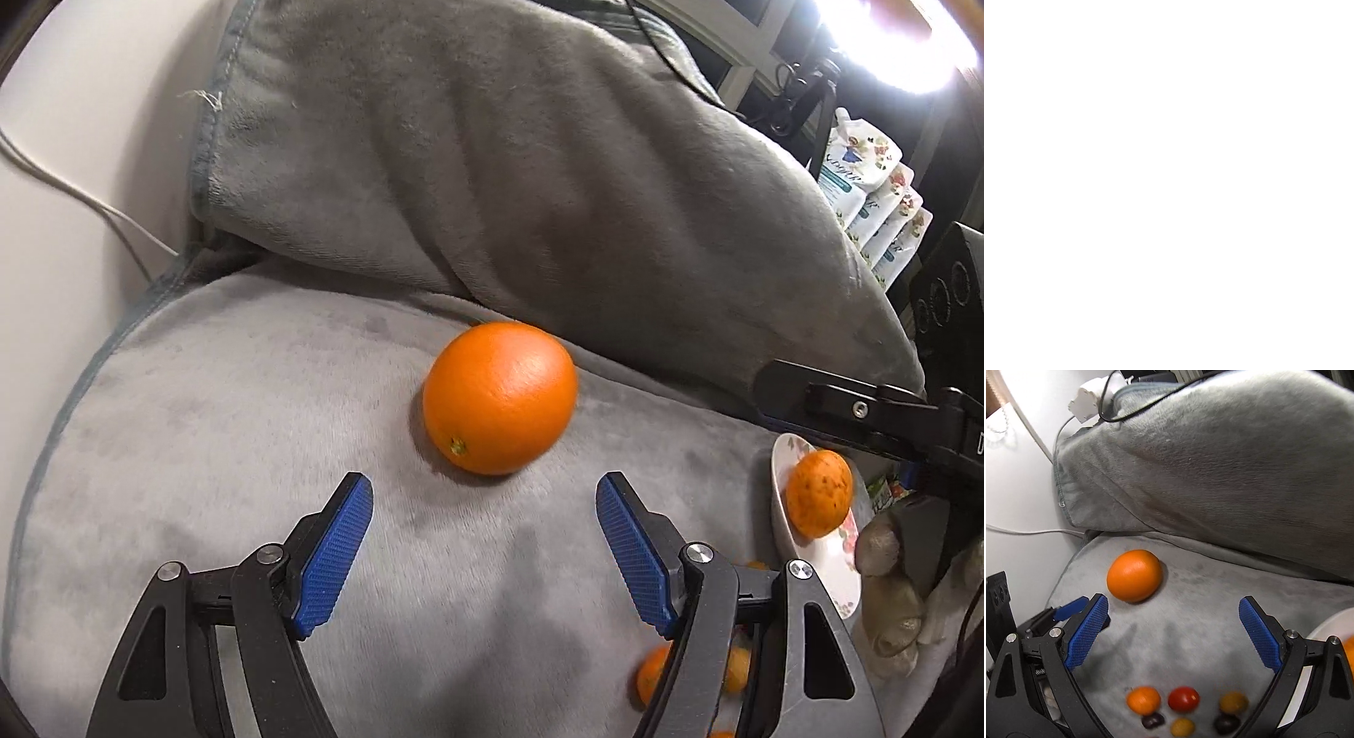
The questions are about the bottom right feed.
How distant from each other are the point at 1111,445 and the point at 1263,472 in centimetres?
15.4

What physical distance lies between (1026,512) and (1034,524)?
0.031 m

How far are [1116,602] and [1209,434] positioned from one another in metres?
0.239

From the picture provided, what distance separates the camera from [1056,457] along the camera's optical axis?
0.239m

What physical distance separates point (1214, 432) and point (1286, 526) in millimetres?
92

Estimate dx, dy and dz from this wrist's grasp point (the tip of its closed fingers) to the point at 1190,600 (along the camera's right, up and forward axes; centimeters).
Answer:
(2.2, -2.4, 7.6)

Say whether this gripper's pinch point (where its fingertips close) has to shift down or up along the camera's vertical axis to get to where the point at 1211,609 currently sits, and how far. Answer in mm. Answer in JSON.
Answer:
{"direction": "down", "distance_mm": 31}

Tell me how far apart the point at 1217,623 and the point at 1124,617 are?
0.416ft

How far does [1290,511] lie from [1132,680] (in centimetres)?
24.2

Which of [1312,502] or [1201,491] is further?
[1201,491]

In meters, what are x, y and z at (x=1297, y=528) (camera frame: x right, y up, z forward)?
(0.105, 0.020, 0.114)

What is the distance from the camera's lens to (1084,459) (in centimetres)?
20.7

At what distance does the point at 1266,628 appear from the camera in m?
0.073

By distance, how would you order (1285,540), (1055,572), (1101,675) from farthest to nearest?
(1055,572) → (1101,675) → (1285,540)

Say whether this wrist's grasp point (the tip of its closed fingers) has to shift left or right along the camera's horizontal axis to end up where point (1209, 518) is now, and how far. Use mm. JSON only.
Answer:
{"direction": "right", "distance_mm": 37}

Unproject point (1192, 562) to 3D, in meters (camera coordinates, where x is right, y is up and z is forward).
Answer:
(0.030, -0.012, 0.236)

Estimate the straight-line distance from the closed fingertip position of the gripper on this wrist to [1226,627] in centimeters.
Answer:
8.7

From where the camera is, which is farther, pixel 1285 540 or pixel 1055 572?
pixel 1055 572

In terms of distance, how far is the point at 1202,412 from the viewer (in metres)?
0.086

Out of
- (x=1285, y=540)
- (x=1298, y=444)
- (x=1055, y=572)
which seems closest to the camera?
(x=1298, y=444)

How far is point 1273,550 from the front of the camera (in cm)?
15.9

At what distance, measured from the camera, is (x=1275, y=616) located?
15.4 cm

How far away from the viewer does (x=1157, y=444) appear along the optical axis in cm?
12.0

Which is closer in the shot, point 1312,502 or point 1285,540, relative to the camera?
point 1312,502

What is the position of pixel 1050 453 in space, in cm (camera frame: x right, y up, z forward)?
(-24.2, 20.0, 24.5)

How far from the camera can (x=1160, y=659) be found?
177 mm

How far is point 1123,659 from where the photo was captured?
0.628ft
